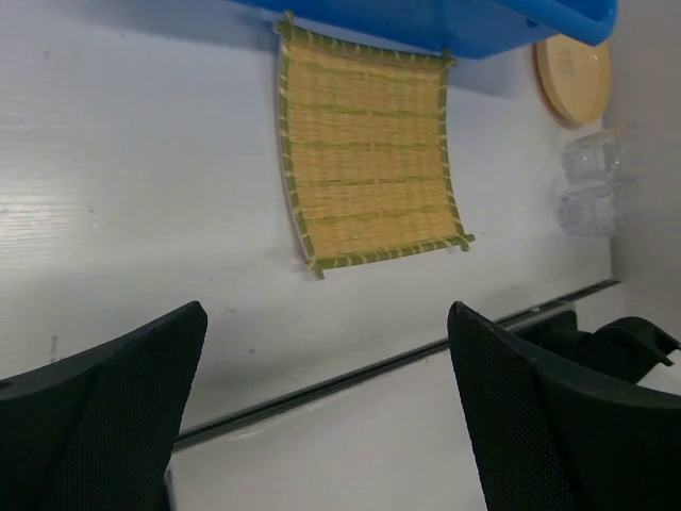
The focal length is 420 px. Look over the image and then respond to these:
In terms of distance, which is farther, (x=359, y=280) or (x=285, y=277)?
(x=359, y=280)

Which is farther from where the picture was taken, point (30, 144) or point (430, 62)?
point (430, 62)

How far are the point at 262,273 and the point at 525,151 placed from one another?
16.98 inches

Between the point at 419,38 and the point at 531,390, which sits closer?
the point at 531,390

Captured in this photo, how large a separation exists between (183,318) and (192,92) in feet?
0.78

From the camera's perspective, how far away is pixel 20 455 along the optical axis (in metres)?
0.06

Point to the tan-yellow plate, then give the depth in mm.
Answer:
(575, 75), 660 mm

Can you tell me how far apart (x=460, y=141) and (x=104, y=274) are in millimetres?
400

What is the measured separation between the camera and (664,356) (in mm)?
450

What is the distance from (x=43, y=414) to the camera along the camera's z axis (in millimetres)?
68

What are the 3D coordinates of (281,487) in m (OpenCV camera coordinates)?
(-0.050, 0.193, 0.352)

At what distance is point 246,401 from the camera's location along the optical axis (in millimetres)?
336

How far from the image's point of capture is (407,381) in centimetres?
43.9

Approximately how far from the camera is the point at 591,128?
69.9cm

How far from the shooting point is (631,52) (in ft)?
2.29

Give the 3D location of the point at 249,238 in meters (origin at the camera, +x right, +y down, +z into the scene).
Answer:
(-0.073, -0.017, 0.336)

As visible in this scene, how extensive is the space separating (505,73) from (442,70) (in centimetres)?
15.6

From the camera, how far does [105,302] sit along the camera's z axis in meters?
0.28
